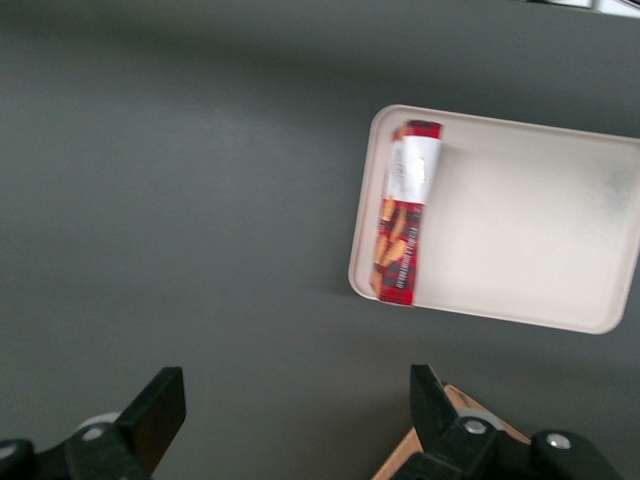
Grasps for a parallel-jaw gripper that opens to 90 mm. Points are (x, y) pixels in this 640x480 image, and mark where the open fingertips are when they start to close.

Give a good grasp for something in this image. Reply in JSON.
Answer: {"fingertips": [[378, 208], [437, 219]]}

